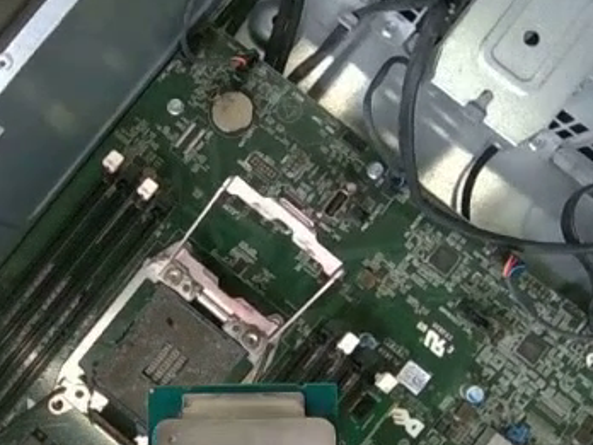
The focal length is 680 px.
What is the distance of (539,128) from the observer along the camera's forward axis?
25.7 centimetres

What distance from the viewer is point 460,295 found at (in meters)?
0.333

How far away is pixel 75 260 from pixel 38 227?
0.081 feet

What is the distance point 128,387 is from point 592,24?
0.797 feet

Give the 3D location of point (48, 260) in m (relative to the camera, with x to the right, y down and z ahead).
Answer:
(-0.118, 0.018, 0.310)

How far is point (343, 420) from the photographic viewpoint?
31.0 centimetres

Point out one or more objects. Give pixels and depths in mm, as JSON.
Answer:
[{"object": "thin silvery square-windowed cpu cover", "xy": [256, 246], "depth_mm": 323}]

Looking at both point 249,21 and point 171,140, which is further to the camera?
point 249,21

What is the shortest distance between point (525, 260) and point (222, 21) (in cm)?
19.1

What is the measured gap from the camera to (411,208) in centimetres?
33.3

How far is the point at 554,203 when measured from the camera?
0.356 meters

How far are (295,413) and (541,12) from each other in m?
0.179

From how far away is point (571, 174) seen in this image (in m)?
0.361

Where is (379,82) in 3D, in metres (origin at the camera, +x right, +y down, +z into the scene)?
(0.039, -0.067, 0.332)

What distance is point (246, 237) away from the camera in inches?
12.72

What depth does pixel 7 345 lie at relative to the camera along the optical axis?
0.306 meters

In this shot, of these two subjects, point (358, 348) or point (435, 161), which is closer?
point (358, 348)

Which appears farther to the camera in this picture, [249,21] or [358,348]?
[249,21]
